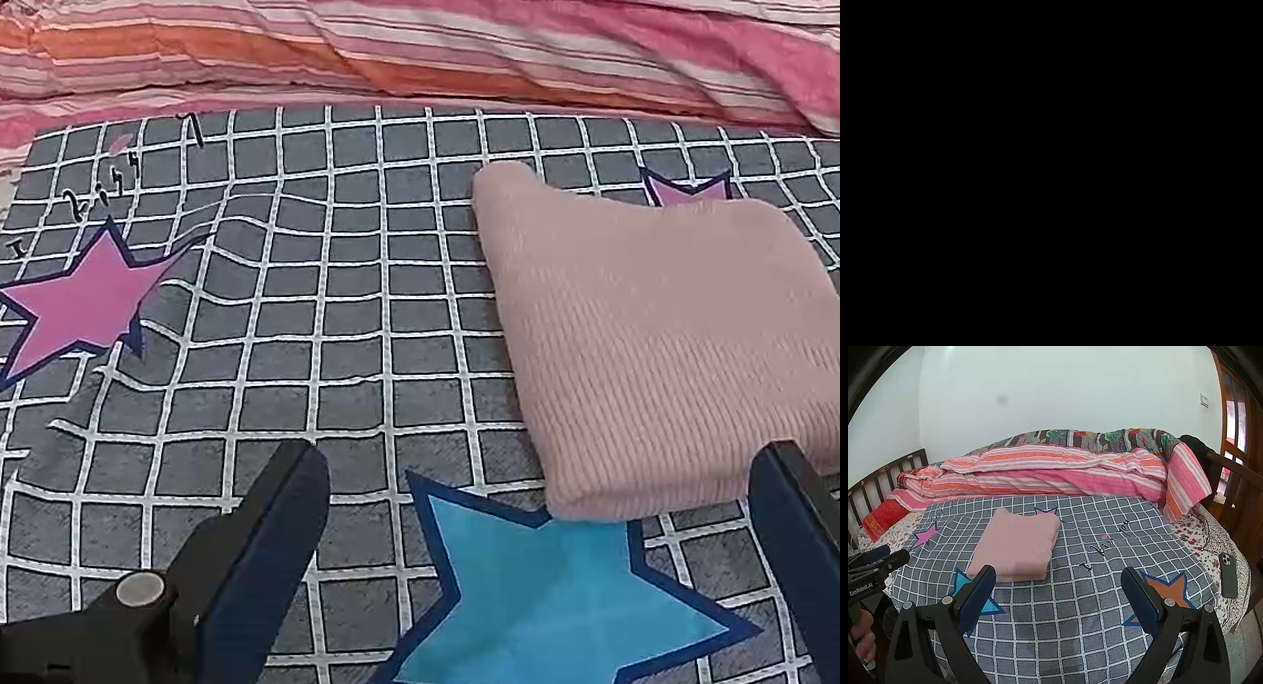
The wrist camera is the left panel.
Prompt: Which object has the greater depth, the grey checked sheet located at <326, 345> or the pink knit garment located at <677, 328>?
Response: grey checked sheet

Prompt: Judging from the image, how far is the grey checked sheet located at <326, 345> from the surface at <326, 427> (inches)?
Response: 2.6

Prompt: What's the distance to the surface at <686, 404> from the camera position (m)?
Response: 0.296

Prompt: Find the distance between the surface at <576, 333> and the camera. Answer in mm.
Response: 342

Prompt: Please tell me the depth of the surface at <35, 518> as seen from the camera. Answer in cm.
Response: 31.4

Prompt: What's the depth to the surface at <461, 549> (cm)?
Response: 31.1

